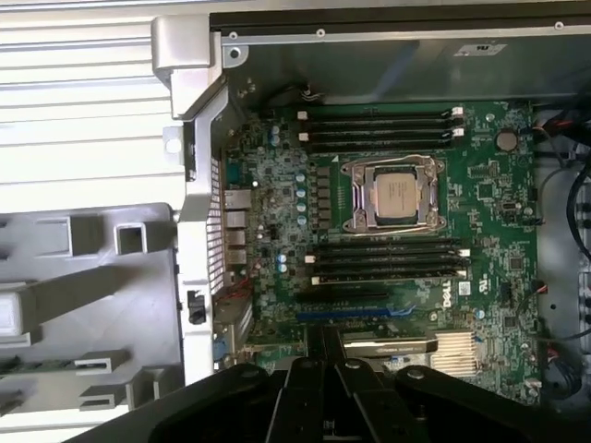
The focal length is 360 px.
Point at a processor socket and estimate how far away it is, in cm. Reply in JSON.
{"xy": [394, 189], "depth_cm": 35.1}
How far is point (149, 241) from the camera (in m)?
0.341
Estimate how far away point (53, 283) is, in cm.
27.6
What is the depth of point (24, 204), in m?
0.380
